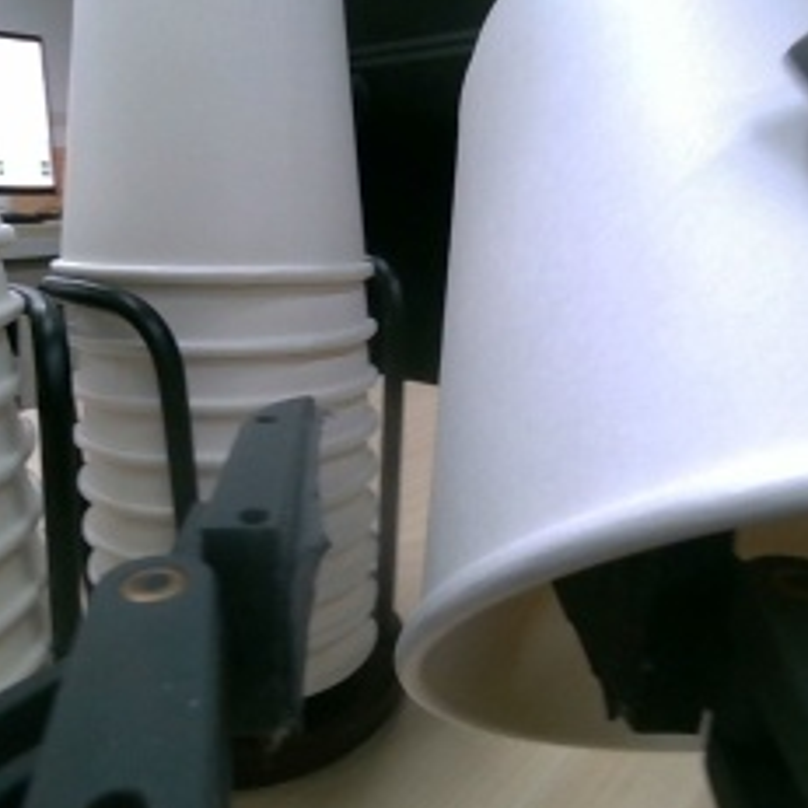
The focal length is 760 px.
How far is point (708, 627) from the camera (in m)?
0.08
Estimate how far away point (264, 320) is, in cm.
18.2
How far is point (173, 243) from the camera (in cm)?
17.5
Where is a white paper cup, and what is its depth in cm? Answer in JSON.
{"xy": [211, 85], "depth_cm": 17.2}
